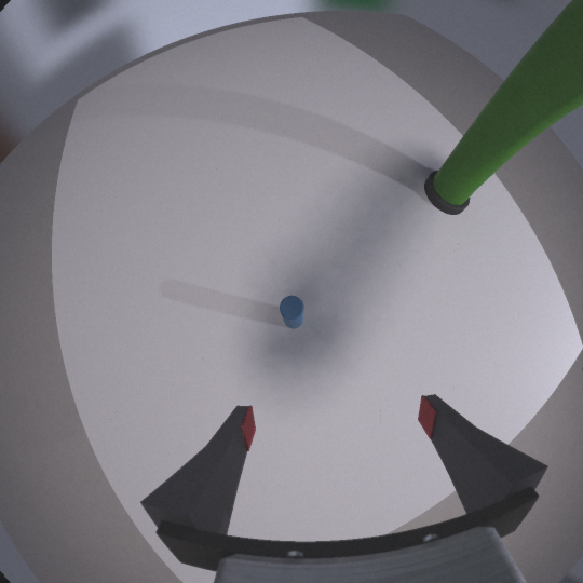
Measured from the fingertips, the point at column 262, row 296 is 25 centimetres away.
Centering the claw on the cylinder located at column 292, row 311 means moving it 3 centimetres to the left and 2 centimetres up.
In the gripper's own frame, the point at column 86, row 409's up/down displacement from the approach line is 15 centimetres down.
